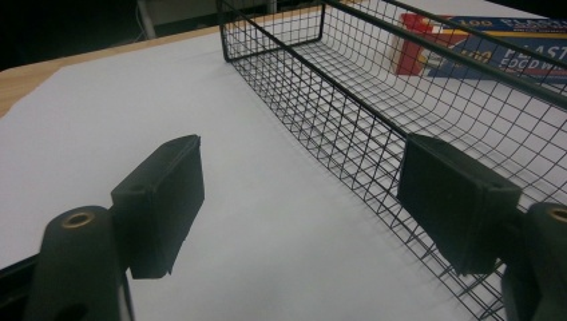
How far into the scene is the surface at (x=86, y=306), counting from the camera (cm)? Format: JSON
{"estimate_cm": 4.6}
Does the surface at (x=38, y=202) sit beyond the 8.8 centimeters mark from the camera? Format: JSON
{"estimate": true}
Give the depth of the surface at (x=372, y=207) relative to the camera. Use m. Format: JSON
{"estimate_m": 0.210}
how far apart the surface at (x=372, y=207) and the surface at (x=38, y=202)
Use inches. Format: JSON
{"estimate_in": 9.6}
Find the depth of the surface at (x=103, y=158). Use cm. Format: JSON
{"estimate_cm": 24.3}
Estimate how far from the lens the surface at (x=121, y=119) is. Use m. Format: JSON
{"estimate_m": 0.282}
